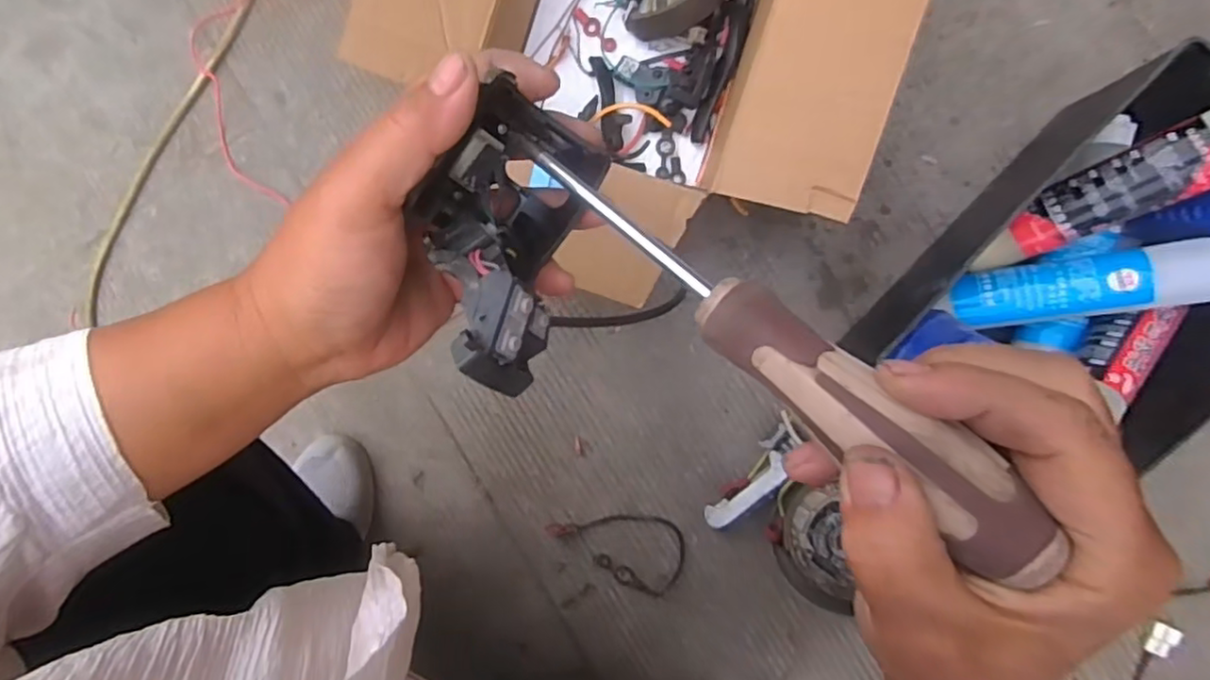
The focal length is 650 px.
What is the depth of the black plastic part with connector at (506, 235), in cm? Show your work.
Edges: (547, 111), (459, 370)
Actual size ≈ 10.0 cm
Apparent size = √((547 − 459)² + (370 − 111)²) = 274 px
Distance = focal length × actual size ÷ apparent size = 650 × 10.0 ÷ 274 = 23.7 cm
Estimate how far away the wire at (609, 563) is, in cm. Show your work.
Edges: (559, 523), (663, 598)
Actual size ≈ 12.5 cm
Apparent size = √((663 − 559)² + (598 − 523)²) = 128 px
Distance = focal length × actual size ÷ apparent size = 650 × 12.5 ÷ 128 = 63.5 cm
